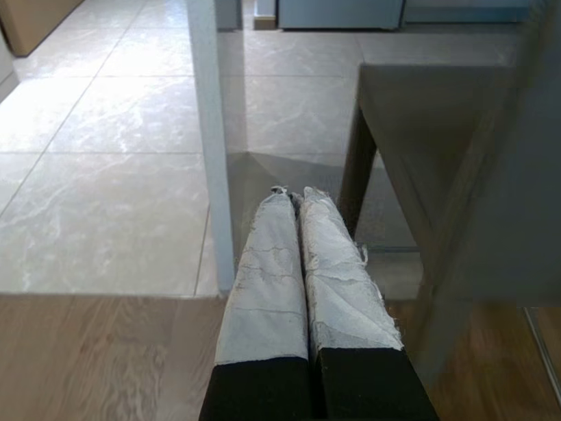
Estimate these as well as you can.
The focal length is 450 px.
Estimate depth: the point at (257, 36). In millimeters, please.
Around 2305 mm.
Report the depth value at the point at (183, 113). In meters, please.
Roughly 1.737 m from the viewpoint.
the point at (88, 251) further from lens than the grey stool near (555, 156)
yes
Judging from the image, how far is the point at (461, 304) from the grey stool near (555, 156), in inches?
The distance is about 6.4 in.
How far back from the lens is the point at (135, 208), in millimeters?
I'd say 1317 mm.
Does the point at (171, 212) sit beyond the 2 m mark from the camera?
no
